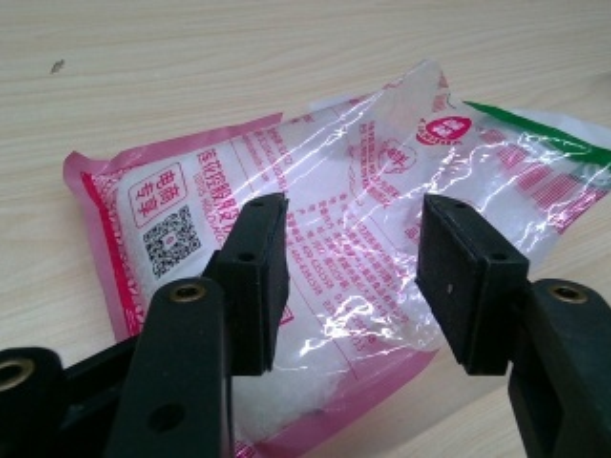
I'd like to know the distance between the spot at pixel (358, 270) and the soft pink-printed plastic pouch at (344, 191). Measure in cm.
It comes to 3.5cm.
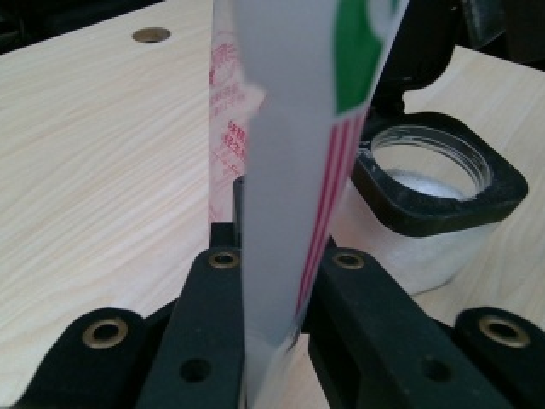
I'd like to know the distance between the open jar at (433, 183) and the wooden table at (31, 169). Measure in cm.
It comes to 28.8cm.
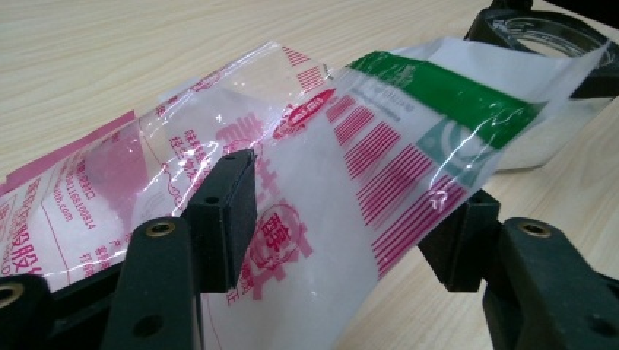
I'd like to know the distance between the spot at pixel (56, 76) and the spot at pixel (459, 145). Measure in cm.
It comes to 28.9cm.
